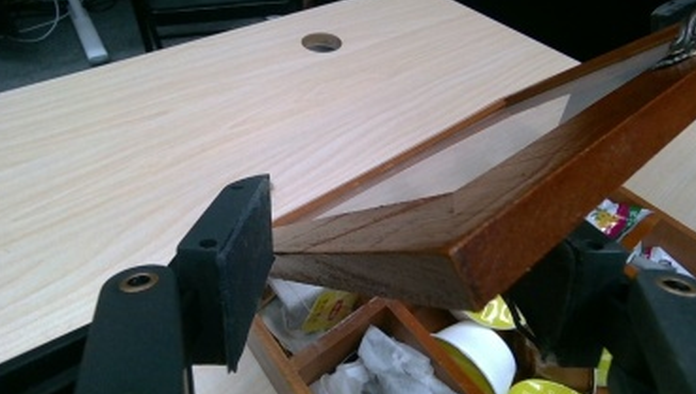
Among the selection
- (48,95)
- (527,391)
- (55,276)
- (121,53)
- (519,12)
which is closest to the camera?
(527,391)

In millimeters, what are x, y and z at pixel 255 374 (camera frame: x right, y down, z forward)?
(-53, 101, 235)

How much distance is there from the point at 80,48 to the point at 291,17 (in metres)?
1.40

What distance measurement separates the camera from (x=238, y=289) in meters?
0.08

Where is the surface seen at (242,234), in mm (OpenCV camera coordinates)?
(-21, 7, 81)

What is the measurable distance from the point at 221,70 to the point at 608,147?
428 mm

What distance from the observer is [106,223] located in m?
0.30

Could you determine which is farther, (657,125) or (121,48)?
(121,48)

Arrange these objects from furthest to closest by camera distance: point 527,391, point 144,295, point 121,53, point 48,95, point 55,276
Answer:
point 121,53 → point 48,95 → point 55,276 → point 527,391 → point 144,295

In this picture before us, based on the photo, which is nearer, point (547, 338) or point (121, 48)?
point (547, 338)

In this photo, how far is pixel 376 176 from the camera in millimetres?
277

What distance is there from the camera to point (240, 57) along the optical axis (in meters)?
0.46

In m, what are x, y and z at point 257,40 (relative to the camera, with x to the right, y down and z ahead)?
(-0.109, -0.189, 0.489)

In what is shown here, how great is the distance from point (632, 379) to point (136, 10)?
4.027ft

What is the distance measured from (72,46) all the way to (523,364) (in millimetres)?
1855

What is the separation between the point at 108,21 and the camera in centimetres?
166.3

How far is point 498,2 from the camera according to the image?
0.80 meters

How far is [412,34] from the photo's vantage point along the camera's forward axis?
20.77 inches

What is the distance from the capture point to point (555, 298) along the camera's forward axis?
7.6cm

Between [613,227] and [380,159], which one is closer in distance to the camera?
[613,227]

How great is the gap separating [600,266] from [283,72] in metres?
0.42

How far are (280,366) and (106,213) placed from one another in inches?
7.76

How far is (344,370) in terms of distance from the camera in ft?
0.66
